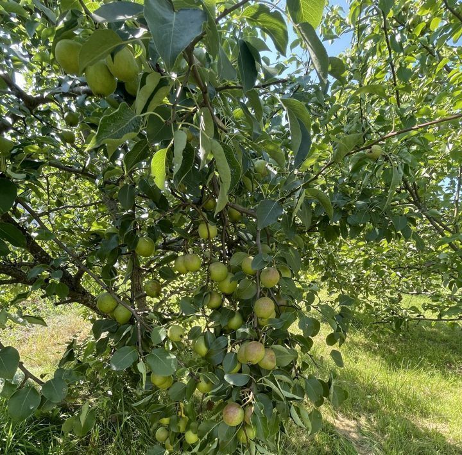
Looking at the unripe pear at [100, 79], how wide is it?
a) 46 mm
b) 22 mm
a

From the image, estimate how long the cluster of pears at [101, 68] really is.
a) 53 mm
b) 79 mm
c) 36 mm
d) 116 mm
d

Estimate the distance between the camera and the large green leaf at [316, 50].
a) 225 mm
b) 472 mm
c) 2086 mm
d) 992 mm
b

